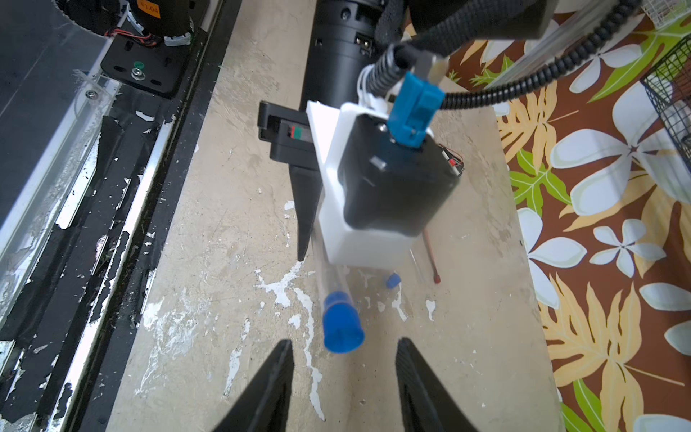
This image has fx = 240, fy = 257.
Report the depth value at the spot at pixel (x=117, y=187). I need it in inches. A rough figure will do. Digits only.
10

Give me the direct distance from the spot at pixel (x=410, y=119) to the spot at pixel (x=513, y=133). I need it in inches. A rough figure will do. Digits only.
31

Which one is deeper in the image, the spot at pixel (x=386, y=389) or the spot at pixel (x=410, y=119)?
spot at pixel (x=386, y=389)

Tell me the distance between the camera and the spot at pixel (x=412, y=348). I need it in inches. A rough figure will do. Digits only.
3

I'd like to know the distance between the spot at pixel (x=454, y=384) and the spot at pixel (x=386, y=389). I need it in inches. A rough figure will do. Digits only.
5

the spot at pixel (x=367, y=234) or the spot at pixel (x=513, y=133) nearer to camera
spot at pixel (x=367, y=234)

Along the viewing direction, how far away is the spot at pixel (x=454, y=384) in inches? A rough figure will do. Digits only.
15

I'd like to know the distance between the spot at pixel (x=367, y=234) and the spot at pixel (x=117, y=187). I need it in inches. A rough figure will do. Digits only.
12

